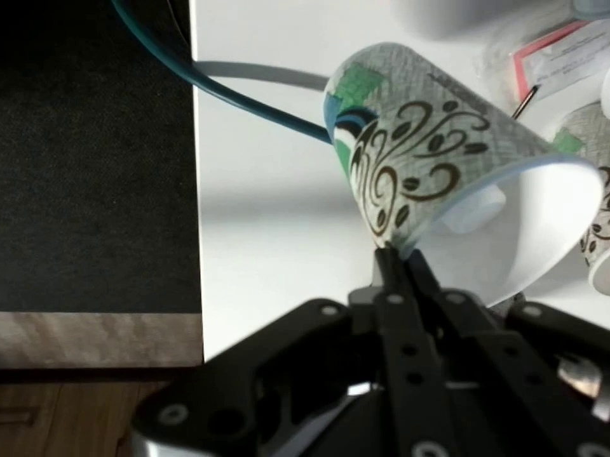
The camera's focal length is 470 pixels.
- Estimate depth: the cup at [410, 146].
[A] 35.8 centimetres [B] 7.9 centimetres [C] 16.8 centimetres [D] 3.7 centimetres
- C
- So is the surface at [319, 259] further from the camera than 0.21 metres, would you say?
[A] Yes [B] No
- A
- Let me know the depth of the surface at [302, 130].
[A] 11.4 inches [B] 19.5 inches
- A
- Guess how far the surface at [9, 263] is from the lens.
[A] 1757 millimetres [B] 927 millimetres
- A
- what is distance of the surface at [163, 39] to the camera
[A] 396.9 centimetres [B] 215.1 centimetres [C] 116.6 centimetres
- C
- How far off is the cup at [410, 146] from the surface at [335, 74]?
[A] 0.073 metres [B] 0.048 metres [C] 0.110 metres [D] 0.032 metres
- A
